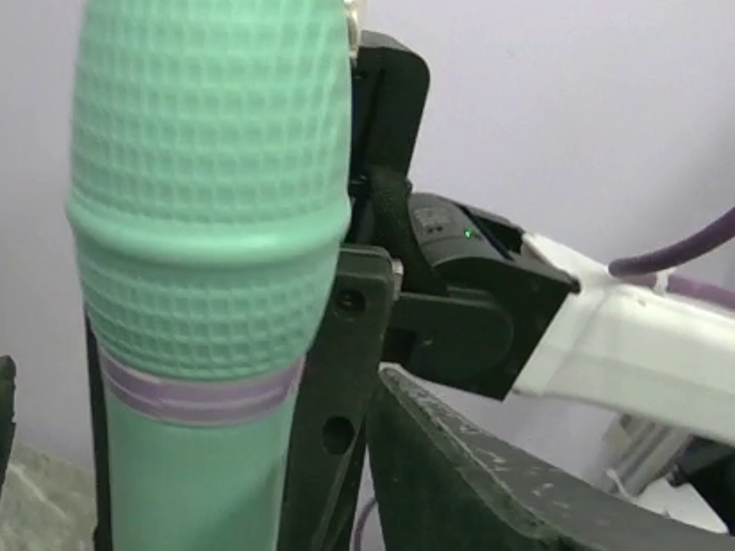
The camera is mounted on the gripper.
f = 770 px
**i need the depth for pixel <223, 494>**
5.2 inches

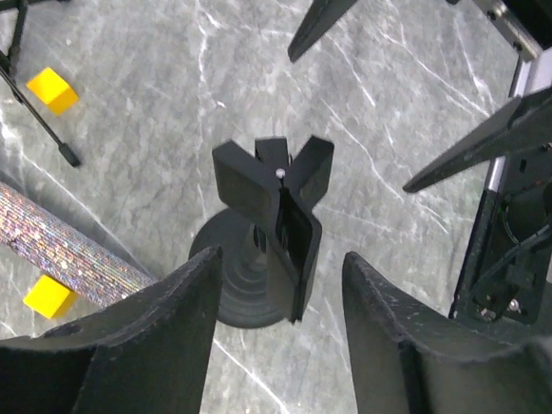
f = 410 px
**i need the depth for pixel <68, 47>**
15.6 inches

